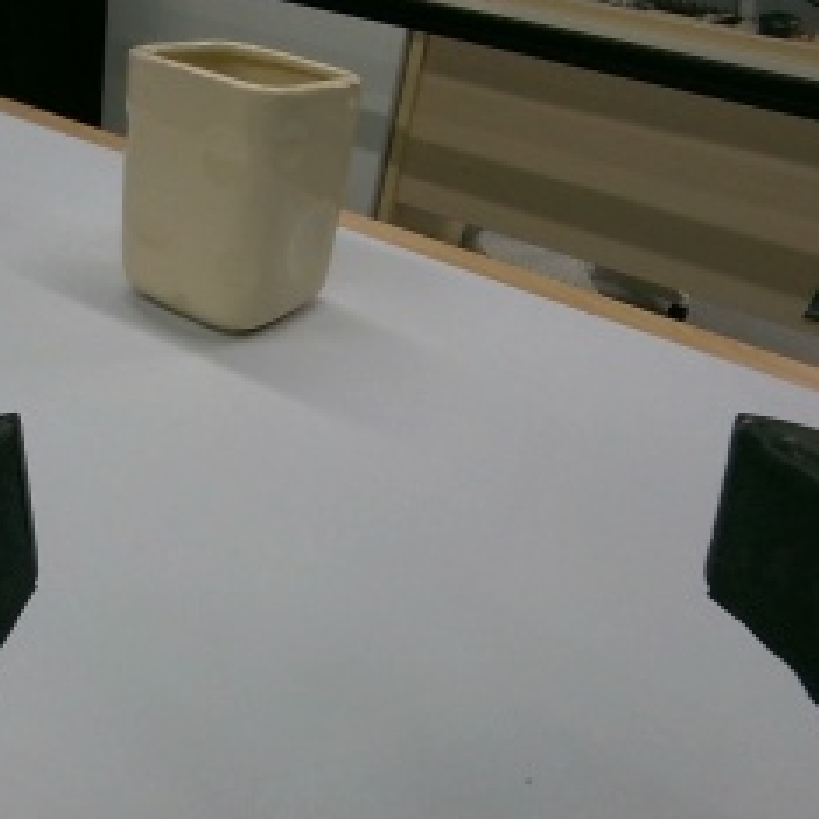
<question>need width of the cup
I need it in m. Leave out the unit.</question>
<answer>0.096</answer>
